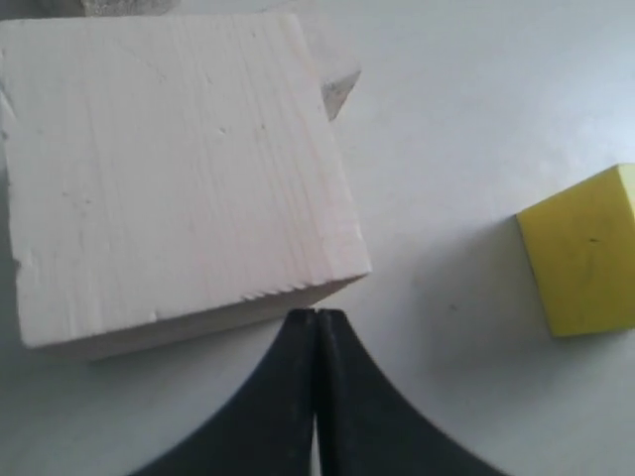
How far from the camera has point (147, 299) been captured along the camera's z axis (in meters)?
0.107

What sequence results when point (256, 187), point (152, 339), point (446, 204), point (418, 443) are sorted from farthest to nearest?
point (446, 204) > point (152, 339) > point (256, 187) > point (418, 443)

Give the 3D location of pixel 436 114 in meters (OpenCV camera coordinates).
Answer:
(0.060, -0.051, 0.245)

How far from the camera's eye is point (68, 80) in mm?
118

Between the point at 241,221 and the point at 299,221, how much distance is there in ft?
0.047

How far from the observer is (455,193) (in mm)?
234

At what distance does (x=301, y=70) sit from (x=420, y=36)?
145 millimetres

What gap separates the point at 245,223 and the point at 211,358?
83mm

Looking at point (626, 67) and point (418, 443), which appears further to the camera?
point (626, 67)

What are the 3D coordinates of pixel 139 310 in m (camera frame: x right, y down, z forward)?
(-0.038, 0.021, 0.106)

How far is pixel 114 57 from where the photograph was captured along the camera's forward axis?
123mm

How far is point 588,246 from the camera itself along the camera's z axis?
0.201 metres

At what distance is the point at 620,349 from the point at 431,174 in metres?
0.120

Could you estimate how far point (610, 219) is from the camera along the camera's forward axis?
0.629 feet

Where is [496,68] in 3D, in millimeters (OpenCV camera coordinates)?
(97, -79, 265)

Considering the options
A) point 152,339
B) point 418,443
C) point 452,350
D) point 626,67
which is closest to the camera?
point 418,443

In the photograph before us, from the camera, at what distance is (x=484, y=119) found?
0.828 ft

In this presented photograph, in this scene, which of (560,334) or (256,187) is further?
(560,334)

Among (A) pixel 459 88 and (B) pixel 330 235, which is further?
(A) pixel 459 88

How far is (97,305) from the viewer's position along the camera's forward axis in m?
0.104

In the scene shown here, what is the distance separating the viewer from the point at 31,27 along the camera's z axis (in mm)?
120

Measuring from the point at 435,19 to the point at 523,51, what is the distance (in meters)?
0.054

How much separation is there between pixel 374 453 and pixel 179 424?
12.9 centimetres
